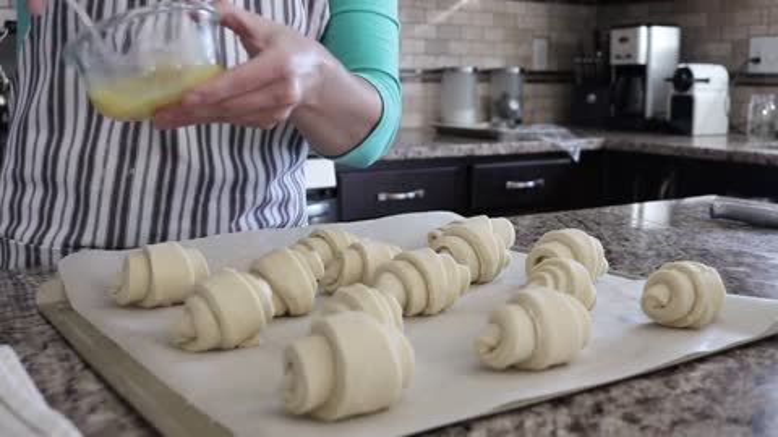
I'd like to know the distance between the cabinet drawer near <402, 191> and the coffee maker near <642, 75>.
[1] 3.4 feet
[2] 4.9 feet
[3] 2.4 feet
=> 1
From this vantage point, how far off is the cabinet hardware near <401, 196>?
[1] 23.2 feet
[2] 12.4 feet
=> 2
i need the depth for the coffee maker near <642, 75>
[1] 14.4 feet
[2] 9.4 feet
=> 1
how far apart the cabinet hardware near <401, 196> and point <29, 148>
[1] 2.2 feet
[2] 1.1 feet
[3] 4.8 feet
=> 3
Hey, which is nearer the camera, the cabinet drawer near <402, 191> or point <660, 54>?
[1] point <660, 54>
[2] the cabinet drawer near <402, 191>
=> 2
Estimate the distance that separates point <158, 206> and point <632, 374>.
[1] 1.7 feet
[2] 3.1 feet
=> 2
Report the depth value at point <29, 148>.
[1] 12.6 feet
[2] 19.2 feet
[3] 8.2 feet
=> 3
